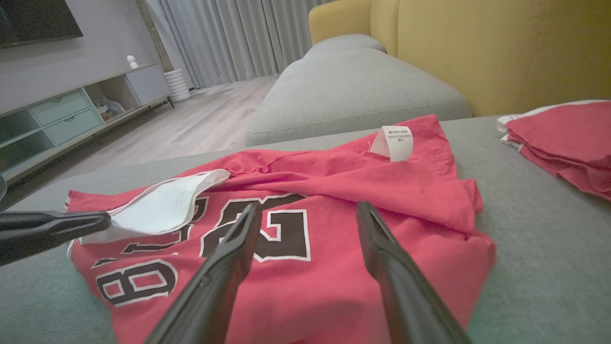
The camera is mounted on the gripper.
* **d_depth(the spot at (342, 21), the spot at (436, 119)):** 201.7 centimetres.
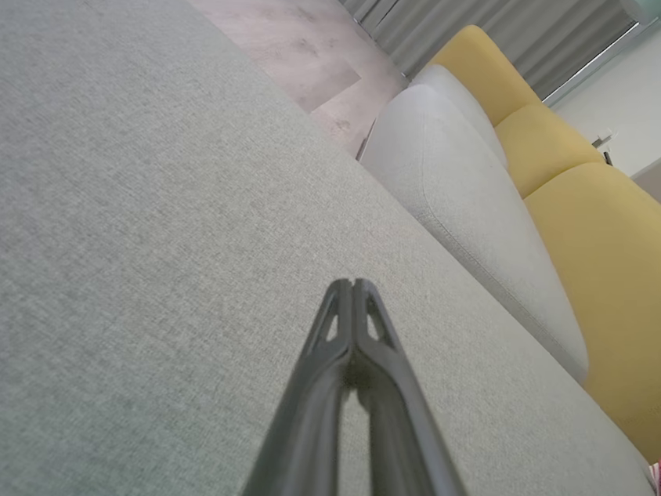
* **d_depth(the spot at (626, 68), the spot at (391, 447)):** 233.0 centimetres.
